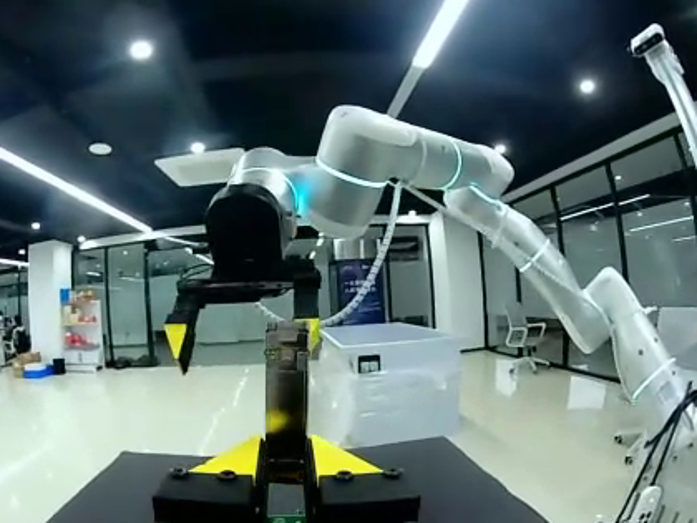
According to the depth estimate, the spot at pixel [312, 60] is 2.29 meters from the camera.
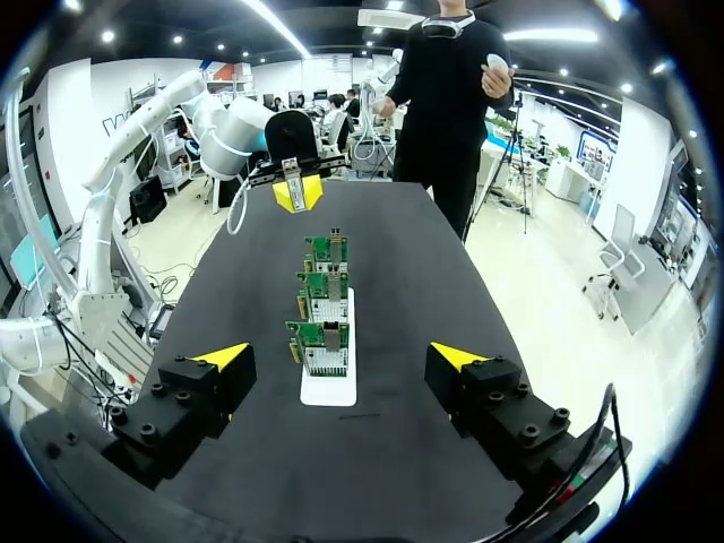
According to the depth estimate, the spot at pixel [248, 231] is 0.62 meters from the camera.
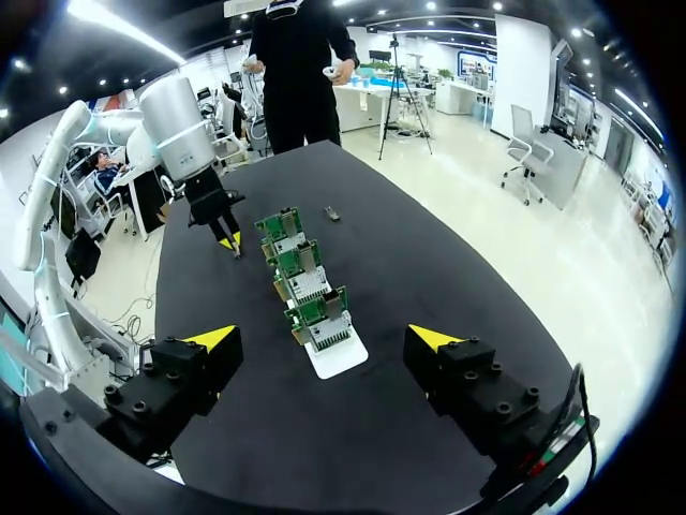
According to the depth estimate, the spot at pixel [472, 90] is 2.67 meters from the camera.
